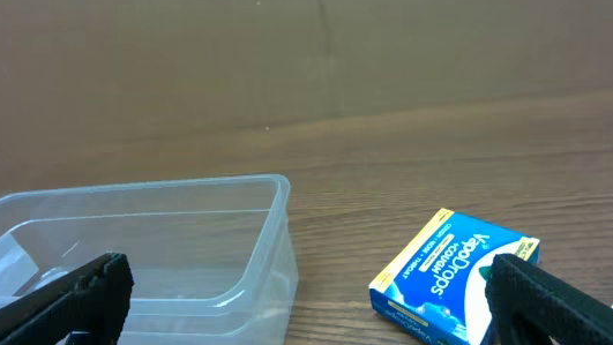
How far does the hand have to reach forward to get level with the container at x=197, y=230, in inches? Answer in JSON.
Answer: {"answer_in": 7.8}
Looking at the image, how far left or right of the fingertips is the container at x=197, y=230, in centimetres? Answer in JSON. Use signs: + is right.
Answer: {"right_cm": -9.6}
